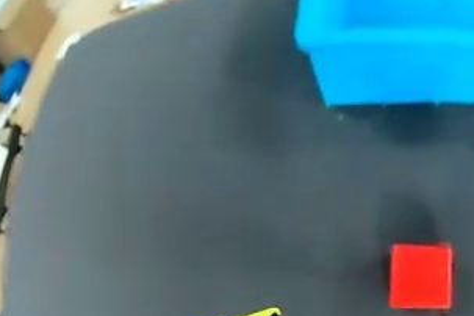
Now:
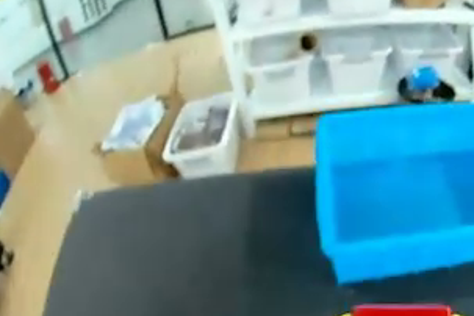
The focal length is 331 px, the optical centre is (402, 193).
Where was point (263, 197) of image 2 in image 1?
[257, 5]
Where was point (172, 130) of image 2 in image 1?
out of view
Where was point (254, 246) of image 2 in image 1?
[232, 59]
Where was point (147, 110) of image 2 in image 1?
out of view
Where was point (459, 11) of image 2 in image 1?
out of view
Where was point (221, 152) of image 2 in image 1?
out of view
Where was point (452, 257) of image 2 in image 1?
out of view
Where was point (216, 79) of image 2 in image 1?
out of view
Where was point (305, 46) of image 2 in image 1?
out of view
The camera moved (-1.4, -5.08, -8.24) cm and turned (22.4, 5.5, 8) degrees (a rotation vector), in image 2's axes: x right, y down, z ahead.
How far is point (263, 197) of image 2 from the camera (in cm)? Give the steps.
In image 1: (257, 5)
Lens distortion: too large to triangulate
Depth ≈ 35.7 cm
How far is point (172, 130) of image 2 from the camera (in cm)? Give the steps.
In image 1: out of view, so can't triangulate
Depth ≈ 122.6 cm
